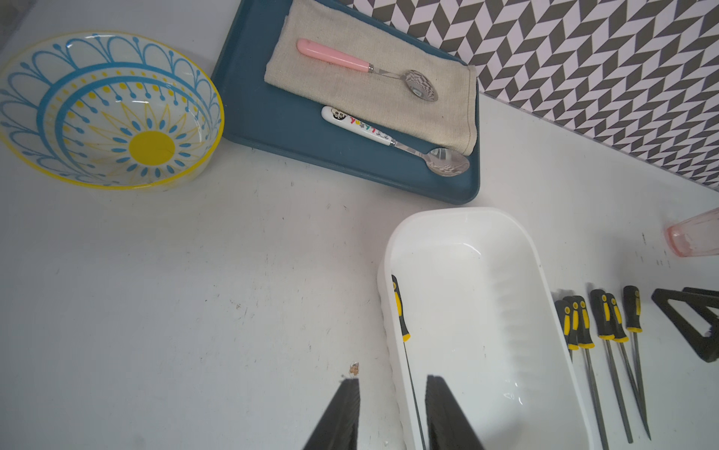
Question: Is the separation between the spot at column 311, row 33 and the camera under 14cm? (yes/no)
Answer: no

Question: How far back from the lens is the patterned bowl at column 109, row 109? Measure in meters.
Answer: around 0.226m

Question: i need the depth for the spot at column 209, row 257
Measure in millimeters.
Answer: around 232mm

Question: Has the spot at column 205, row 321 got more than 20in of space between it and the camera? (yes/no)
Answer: no

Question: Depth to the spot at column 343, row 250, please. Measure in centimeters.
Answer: around 27.1cm

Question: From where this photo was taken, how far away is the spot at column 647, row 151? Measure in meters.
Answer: around 0.510m

